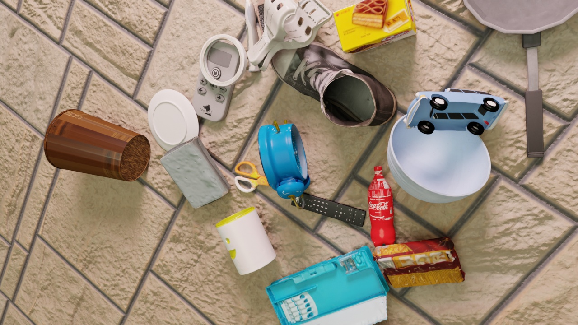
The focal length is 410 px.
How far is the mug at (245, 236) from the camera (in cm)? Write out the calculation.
Edges: (233, 213), (261, 268)
Actual size ~ 11.7 cm
Apparent size = sqrt((261 - 233)**2 + (268 - 213)**2) = 62 px
Distance = focal length * actual size / apparent size = 410 * 11.7 / 62 = 77.4 cm
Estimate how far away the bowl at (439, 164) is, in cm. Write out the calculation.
Edges: (387, 158), (490, 159)
Actual size ~ 15.6 cm
Apparent size = sqrt((490 - 387)**2 + (159 - 158)**2) = 103 px
Distance = focal length * actual size / apparent size = 410 * 15.6 / 103 = 62.1 cm
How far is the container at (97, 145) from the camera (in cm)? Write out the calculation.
Edges: (45, 134), (150, 153)
Actual size ~ 22.6 cm
Apparent size = sqrt((150 - 45)**2 + (153 - 134)**2) = 107 px
Distance = focal length * actual size / apparent size = 410 * 22.6 / 107 = 86.6 cm
